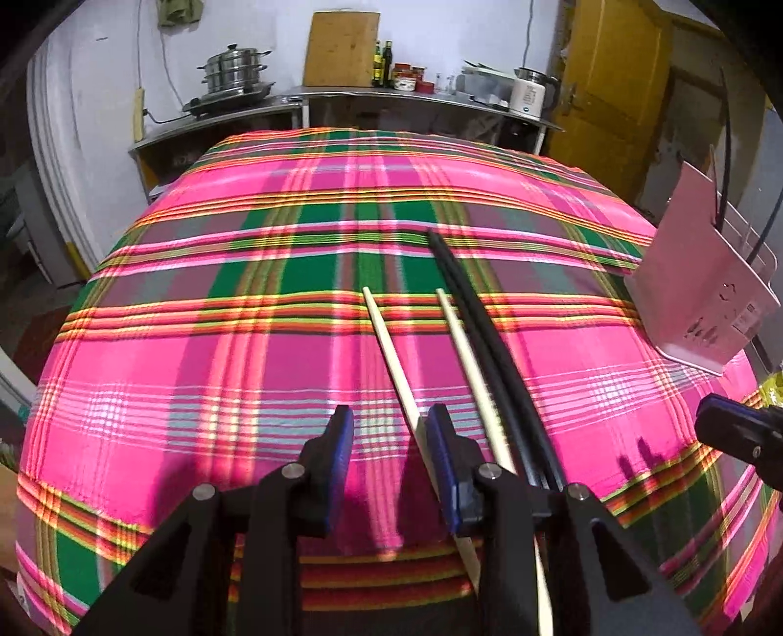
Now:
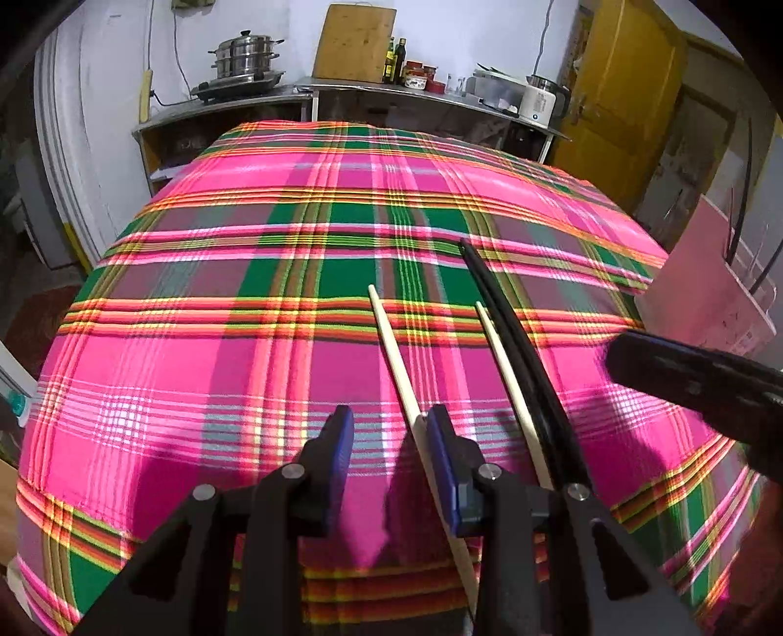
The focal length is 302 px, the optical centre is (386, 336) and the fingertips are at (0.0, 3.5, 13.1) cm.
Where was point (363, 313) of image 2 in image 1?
[320, 306]
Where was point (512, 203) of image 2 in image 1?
[489, 191]
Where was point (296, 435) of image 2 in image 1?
[248, 422]
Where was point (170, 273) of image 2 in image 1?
[151, 281]
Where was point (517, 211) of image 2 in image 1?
[493, 198]
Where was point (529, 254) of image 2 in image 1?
[503, 239]
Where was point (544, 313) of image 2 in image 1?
[515, 296]
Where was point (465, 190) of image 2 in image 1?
[438, 182]
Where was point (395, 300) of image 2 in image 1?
[353, 292]
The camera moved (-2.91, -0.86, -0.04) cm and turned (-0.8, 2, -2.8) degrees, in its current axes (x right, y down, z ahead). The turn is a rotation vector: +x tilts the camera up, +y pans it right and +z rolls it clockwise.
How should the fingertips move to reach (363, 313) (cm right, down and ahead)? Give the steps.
Match in image 1: (320, 306)
Lens distortion: small
With the camera's turn undone = (320, 306) rotated by (0.8, -2, 2.8) degrees = (310, 298)
Parallax in x = 310 - 363 = -53 px
Pixels from centre = 310 - 386 = -76 px
Depth = (focal length * move right - pixels from centre * move ahead) / parallax = (302 * (-2.91) - (-76) * (-0.04)) / (-53) = (-878.82 - 3.04) / (-53) = -881.86 / (-53) = 16.6 cm
Right of the camera = (x - centre x) * depth / focal length = (363 - 386) * 16.6 / 302 = -1.3 cm
Down from the camera = (y - centre y) * depth / focal length = (313 - 336) * 16.6 / 302 = -1.3 cm
Offset = (right, down, depth) - fingertips = (-1.3, -1.3, 16.6) - (0.0, 3.5, 13.1) = (-1.3, -4.8, 3.5) cm
Would closing now pinch that exact spot? no
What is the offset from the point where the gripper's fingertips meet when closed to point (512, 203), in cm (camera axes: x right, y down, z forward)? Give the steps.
Match in image 1: (489, 191)
Lens distortion: too large to triangulate
Estimated depth ~ 27.5 cm
Right of the camera ~ 13.3 cm
Down from the camera ~ -14.0 cm
Offset = (right, down, depth) - fingertips = (13.3, -14.0, 27.5) - (0.0, 3.5, 13.1) = (13.3, -17.5, 14.4) cm
Would closing now pinch that exact spot? no
